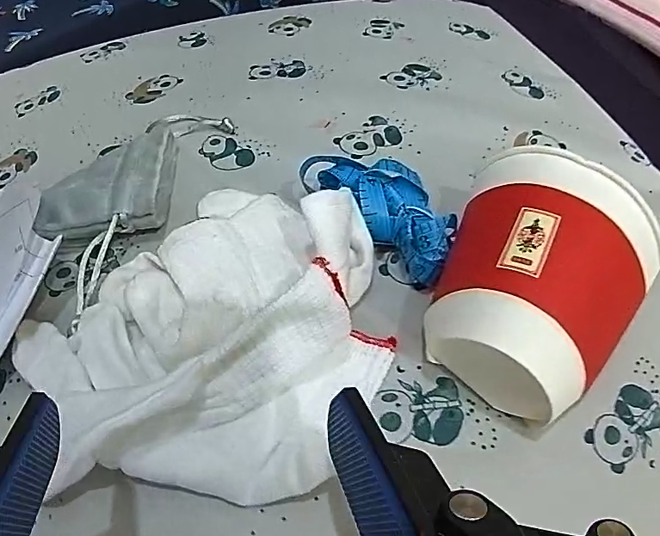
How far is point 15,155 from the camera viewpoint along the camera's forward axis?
277 mm

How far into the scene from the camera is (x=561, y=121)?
0.923 feet

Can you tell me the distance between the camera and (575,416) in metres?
0.169

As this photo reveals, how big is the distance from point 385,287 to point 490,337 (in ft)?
0.203

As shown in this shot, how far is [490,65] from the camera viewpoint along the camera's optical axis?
1.057 ft

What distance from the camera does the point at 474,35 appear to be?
35.5 cm

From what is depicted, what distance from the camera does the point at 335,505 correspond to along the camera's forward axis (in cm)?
15.2

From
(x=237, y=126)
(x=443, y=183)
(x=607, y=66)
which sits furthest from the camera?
(x=607, y=66)

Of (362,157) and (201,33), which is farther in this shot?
(201,33)

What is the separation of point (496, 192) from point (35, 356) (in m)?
0.183

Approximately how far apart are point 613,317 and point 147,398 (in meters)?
0.147

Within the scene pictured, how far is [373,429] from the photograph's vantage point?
103mm

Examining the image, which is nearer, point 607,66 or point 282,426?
point 282,426

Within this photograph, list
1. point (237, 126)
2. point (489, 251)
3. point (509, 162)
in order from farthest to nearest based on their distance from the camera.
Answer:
point (237, 126) > point (509, 162) > point (489, 251)

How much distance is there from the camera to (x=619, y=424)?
16.6 cm

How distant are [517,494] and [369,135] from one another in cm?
18.4

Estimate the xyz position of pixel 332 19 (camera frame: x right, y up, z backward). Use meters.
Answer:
(0.010, 0.183, -0.369)

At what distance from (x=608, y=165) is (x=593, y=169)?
98mm

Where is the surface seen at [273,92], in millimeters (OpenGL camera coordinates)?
(-30, 102, -298)

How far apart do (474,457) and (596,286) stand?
0.216ft

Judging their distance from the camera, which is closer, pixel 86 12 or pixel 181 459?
pixel 181 459

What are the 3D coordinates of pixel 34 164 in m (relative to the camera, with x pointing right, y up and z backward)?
(-0.167, 0.061, -0.269)

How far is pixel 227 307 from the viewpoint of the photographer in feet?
0.553
